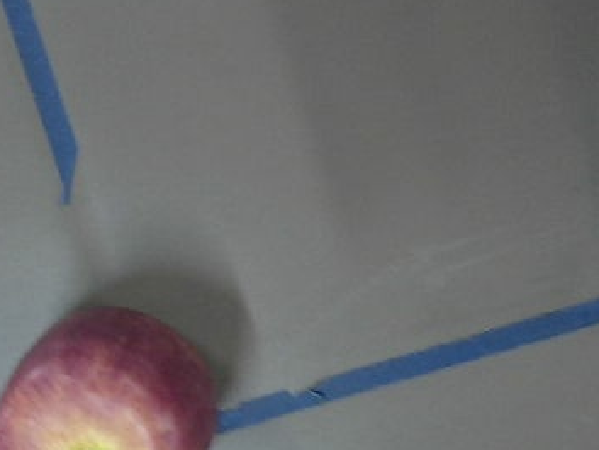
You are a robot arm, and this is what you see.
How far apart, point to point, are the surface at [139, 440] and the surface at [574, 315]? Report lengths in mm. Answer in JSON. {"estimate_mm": 172}
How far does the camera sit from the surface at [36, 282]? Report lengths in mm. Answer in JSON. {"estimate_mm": 300}
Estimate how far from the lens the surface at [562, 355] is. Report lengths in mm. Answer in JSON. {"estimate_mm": 309}
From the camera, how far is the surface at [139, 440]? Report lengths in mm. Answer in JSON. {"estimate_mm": 240}
